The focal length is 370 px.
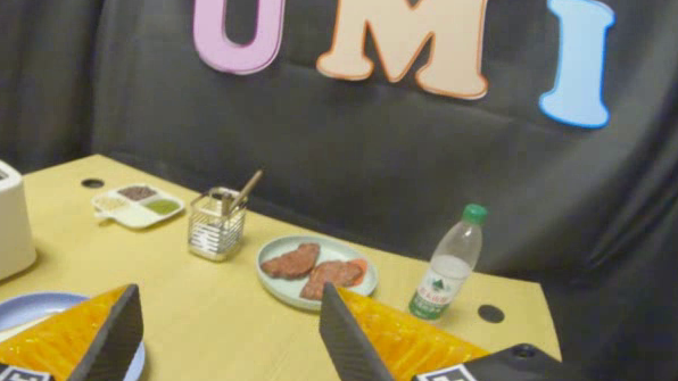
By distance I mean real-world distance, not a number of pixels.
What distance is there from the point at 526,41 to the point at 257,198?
76.5 centimetres

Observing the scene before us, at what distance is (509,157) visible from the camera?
0.745m

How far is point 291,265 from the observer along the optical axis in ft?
2.033

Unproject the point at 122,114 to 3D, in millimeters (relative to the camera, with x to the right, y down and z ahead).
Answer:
(-640, -254, 955)

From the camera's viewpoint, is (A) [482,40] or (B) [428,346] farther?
(A) [482,40]

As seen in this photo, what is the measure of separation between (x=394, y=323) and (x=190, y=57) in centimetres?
94.6

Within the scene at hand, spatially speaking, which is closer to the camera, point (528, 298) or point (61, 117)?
point (528, 298)

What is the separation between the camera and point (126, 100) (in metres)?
0.939

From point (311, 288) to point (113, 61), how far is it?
933 millimetres

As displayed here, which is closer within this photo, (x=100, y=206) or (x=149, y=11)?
(x=100, y=206)

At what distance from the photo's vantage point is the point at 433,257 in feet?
1.671

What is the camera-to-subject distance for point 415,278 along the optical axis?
0.672m

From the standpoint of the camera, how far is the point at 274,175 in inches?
35.30

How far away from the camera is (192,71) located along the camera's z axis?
0.864 m

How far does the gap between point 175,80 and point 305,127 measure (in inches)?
15.50

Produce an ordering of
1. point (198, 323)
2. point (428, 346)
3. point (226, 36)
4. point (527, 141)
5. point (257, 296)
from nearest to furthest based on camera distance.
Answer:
point (428, 346)
point (198, 323)
point (257, 296)
point (527, 141)
point (226, 36)

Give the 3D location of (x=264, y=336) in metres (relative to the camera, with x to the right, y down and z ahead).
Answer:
(-0.090, 0.232, 0.472)

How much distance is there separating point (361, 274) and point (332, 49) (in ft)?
1.762

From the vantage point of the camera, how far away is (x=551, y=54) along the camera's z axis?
0.658 meters

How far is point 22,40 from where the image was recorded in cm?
64.9

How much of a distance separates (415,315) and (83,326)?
51.1 centimetres

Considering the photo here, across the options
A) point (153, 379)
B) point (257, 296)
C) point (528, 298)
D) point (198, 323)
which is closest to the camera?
point (153, 379)

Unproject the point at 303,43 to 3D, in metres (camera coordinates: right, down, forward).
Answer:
(-0.069, -0.376, 0.778)
